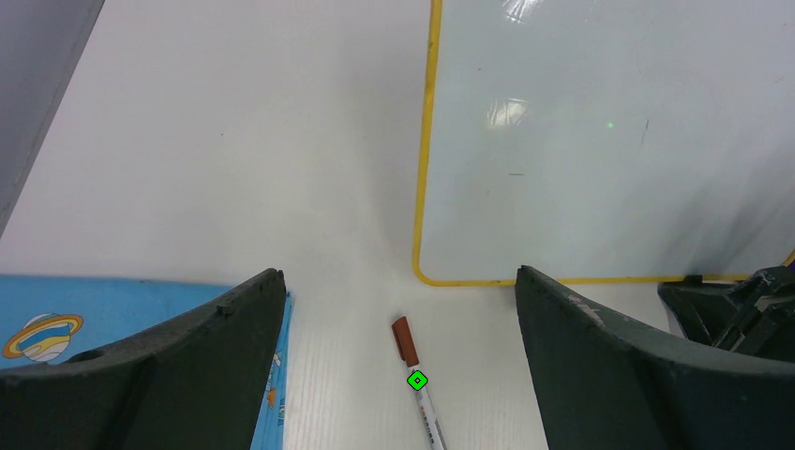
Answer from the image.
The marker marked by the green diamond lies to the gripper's right.
